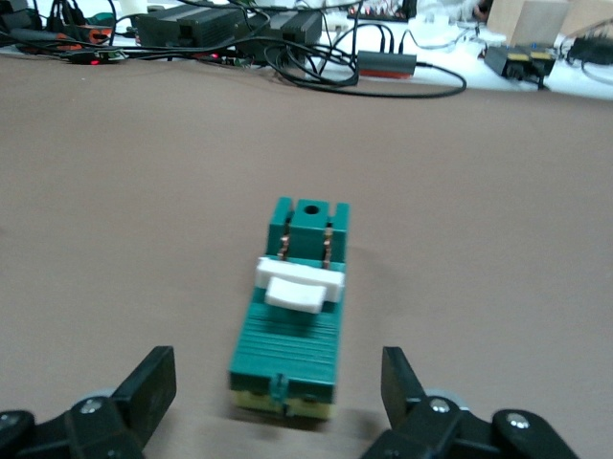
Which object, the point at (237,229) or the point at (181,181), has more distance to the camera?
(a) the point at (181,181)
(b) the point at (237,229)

a

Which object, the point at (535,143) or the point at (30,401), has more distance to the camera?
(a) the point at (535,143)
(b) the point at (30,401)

a

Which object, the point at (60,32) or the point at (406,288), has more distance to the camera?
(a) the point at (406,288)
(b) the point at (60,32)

b

